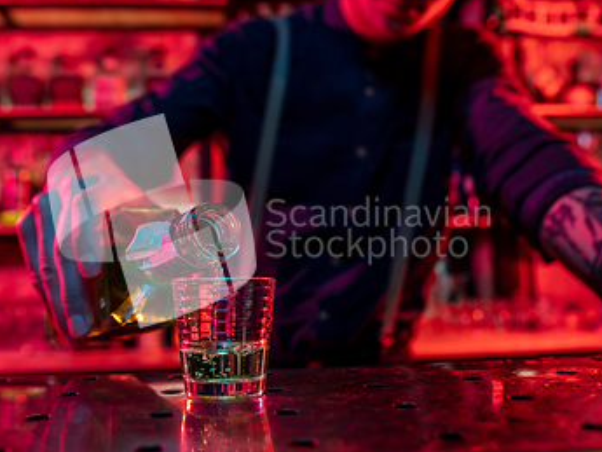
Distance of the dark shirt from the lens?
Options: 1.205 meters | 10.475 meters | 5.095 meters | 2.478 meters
1.205 meters
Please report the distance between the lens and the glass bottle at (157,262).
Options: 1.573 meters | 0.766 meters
0.766 meters
